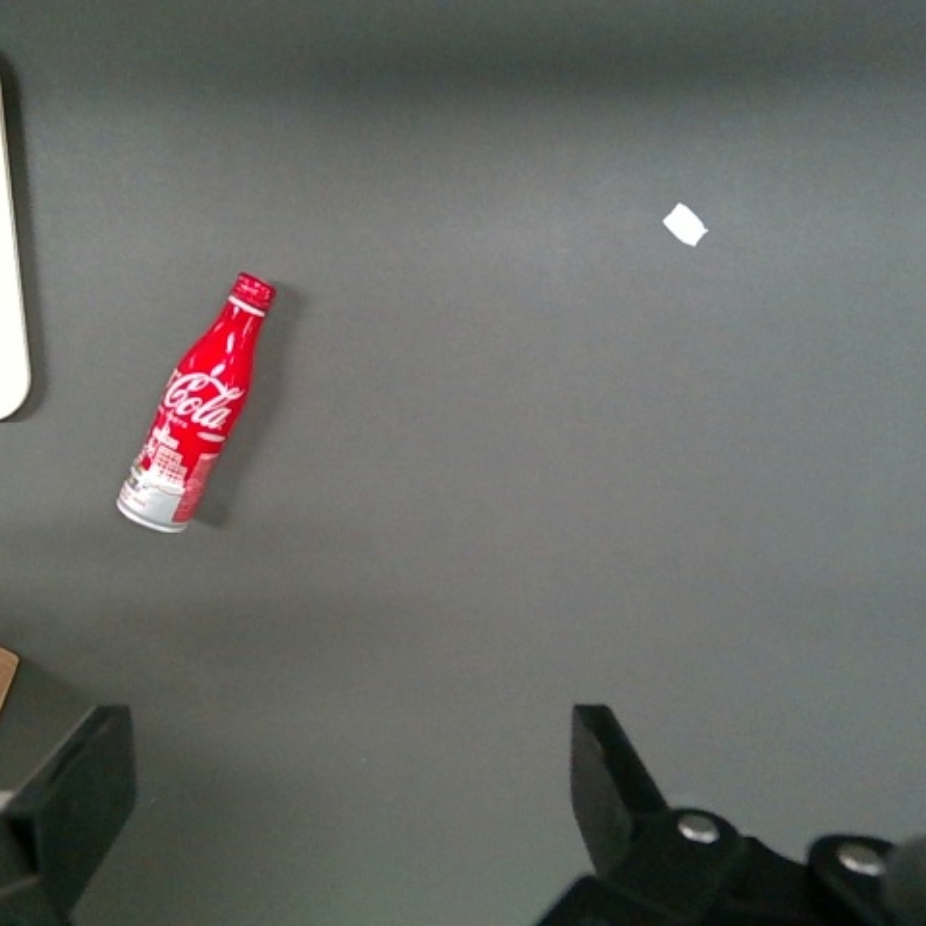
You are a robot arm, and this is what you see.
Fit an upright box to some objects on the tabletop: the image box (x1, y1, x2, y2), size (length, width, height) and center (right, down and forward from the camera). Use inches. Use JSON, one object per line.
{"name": "red Coca-Cola bottle", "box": [118, 274, 274, 532], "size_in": [7.3, 2.0, 2.0], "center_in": [-7.1, -1.6, 20.1]}

